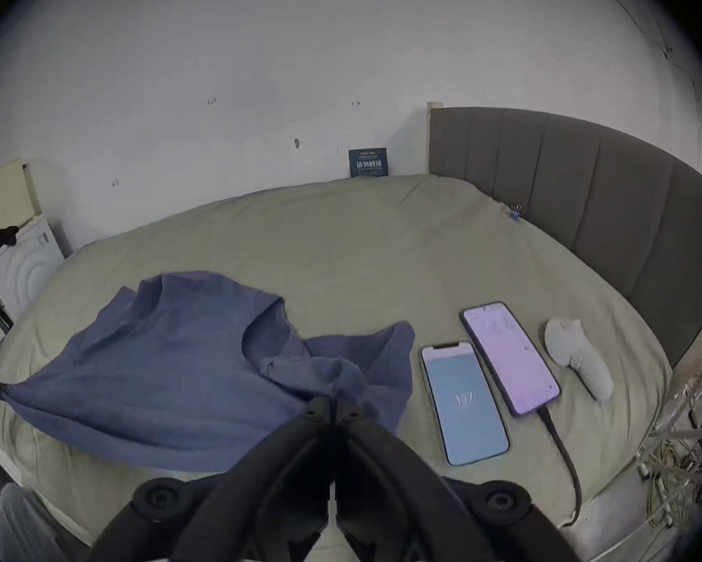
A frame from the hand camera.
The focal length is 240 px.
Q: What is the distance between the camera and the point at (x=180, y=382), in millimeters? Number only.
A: 227
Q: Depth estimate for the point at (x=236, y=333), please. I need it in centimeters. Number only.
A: 28.7
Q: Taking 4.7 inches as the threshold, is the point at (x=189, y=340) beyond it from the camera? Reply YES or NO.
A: YES
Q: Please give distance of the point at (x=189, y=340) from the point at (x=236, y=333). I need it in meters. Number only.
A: 0.077
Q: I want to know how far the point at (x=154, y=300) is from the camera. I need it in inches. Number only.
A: 13.2
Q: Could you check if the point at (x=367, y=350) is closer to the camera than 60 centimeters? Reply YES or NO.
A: YES
